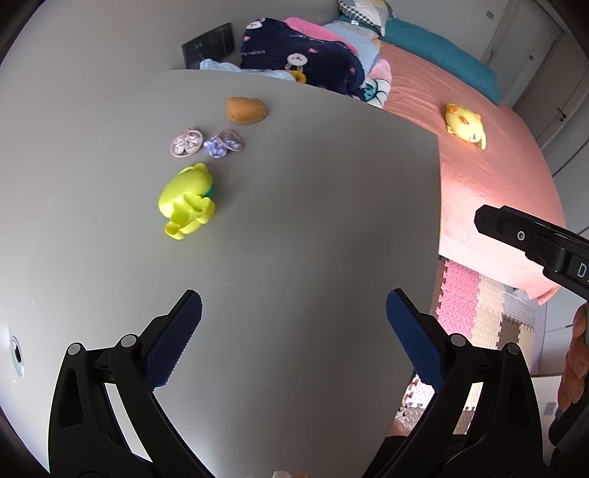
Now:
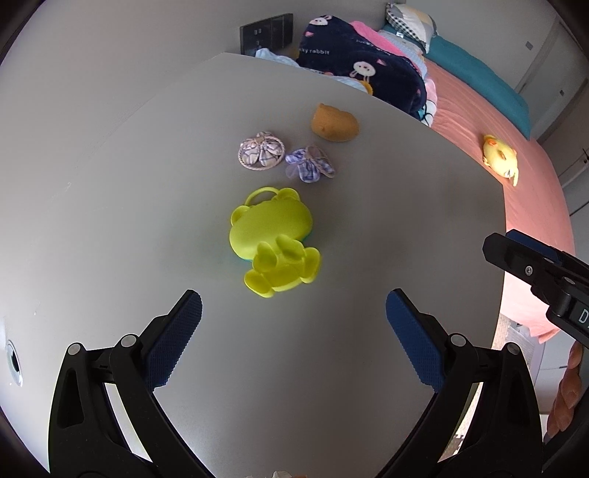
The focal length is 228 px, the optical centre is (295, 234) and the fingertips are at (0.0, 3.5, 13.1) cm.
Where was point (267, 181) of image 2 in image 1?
[189, 163]
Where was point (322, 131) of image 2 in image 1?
[232, 118]
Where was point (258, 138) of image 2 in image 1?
[184, 133]
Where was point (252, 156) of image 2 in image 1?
[180, 147]
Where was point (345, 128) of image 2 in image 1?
[249, 112]
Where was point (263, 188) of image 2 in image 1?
[184, 169]
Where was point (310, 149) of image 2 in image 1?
[220, 134]
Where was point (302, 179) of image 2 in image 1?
[212, 156]
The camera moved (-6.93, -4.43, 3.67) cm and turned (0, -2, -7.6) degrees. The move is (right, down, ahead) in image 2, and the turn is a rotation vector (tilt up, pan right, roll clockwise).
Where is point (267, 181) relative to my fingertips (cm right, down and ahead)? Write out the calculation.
Same point in image 1: (189, 163)
Lens distortion: too large to triangulate
Depth by eye ≈ 18.0 cm
Right of the camera = (x - centre x) · depth / focal length = (267 - 295) · 18.0 / 228 = -2.2 cm
Down from the camera = (y - centre y) · depth / focal length = (181 - 234) · 18.0 / 228 = -4.2 cm
Offset = (right, down, depth) - fingertips = (-2.2, -4.2, 18.0) - (0.0, 3.5, 13.1) = (-2.2, -7.7, 4.9) cm
Between the fingers? no
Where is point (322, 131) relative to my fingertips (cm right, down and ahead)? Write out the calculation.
Same point in image 1: (232, 118)
Lens distortion: too large to triangulate
Depth by eye ≈ 19.0 cm
Right of the camera ≈ 2.4 cm
Down from the camera ≈ -9.2 cm
Offset = (right, down, depth) - fingertips = (2.4, -9.2, 19.0) - (0.0, 3.5, 13.1) = (2.4, -12.7, 5.9) cm
Between the fingers? no
